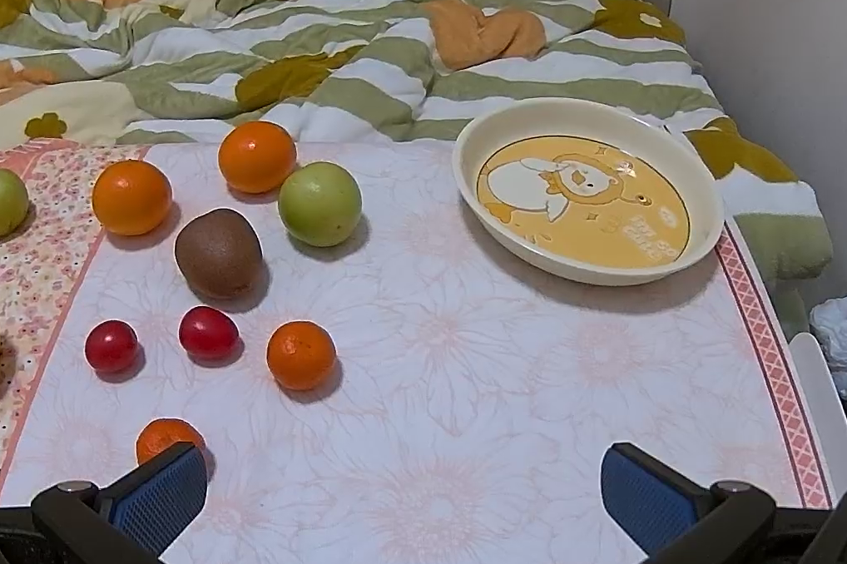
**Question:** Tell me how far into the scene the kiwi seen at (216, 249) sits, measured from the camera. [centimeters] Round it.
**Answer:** 36

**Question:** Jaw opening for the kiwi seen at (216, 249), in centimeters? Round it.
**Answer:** 5

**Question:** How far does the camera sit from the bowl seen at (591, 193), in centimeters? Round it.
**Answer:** 45

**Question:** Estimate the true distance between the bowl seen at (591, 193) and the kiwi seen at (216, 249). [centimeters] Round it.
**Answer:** 27

